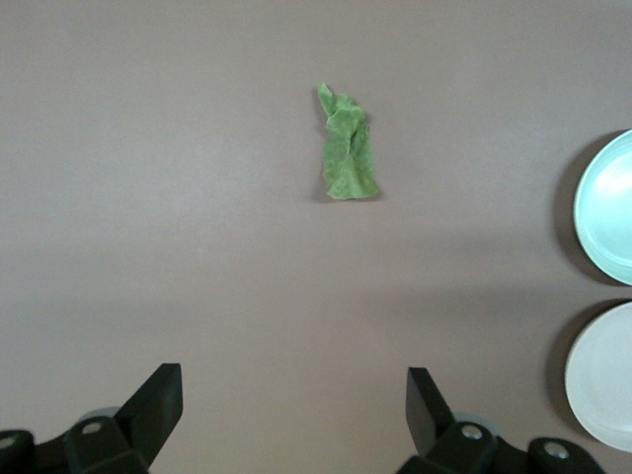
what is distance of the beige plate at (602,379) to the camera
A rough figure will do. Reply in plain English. 492mm, roughly.
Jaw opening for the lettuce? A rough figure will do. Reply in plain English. Around 55mm, I'd say.
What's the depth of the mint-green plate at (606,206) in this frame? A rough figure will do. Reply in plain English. Roughly 474mm.
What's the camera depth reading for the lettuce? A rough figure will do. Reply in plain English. The camera is 458mm from the lettuce.
